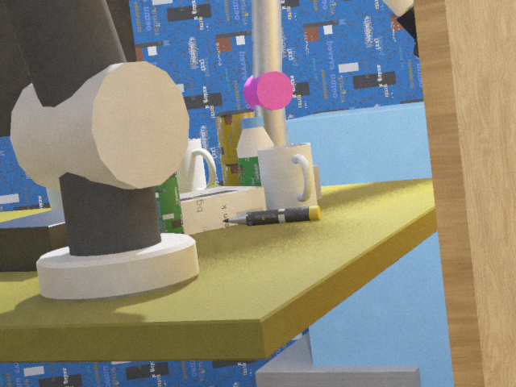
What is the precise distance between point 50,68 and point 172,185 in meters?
0.286

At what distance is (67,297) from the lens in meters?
0.904

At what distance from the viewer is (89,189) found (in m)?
0.915

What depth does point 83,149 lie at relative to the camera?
887 mm

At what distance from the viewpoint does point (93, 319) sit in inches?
32.47

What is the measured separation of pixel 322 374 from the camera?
9.896 ft

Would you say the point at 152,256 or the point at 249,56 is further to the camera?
the point at 249,56

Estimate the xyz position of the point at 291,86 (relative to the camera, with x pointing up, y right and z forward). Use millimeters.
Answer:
(149, 47, 1488)

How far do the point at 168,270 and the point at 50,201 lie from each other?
0.616m

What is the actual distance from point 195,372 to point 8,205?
910 mm

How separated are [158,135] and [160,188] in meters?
0.226

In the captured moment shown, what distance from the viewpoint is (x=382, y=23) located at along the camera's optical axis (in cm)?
383.1

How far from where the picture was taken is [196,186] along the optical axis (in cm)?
152.9

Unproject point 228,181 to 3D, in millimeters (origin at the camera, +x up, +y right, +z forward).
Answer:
(16, -40, 1431)

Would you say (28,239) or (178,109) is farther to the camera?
(28,239)

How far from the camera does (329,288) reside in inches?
34.94

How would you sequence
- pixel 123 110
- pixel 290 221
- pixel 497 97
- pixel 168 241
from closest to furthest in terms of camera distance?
pixel 497 97
pixel 123 110
pixel 168 241
pixel 290 221
